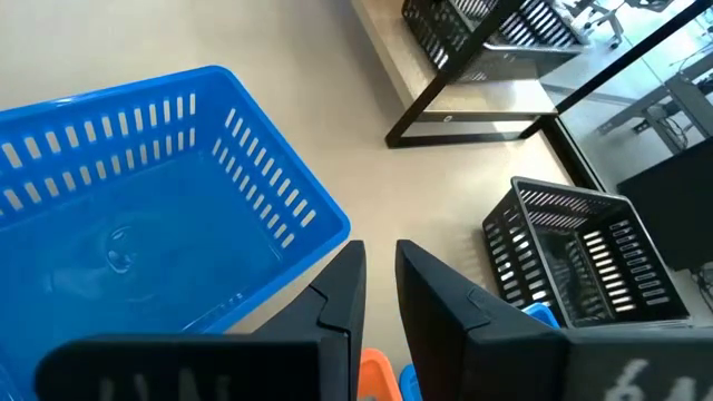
Of the blue basket at [145, 212] and pixel [425, 96], which sits deeper in the scene? Reply in plain English. Of the blue basket at [145, 212] and pixel [425, 96], the camera is farther from pixel [425, 96].
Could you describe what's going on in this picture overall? A dark two-fingered gripper reaches in from the bottom of the view, above a smooth beige surface. A large blue plastic basket with slotted sides sits on the left, and black slotted baskets are on the right and at the top. Bits of orange and blue show near the gripper, and what looks like an office space with a chair is visible in the upper right.
Is pixel [144, 36] at less than 100 millimetres from the camera? (Y/N) N
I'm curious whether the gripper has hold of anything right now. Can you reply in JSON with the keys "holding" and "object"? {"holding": false, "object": null}
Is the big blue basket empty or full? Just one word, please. Empty
At what distance from the camera does pixel [430, 226] appear? Reply in plain English. Seen from the camera, pixel [430, 226] lies at a depth of 274 millimetres.
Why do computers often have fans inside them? Fans move air through the computer to carry heat away from parts like the processor so they don't overheat.
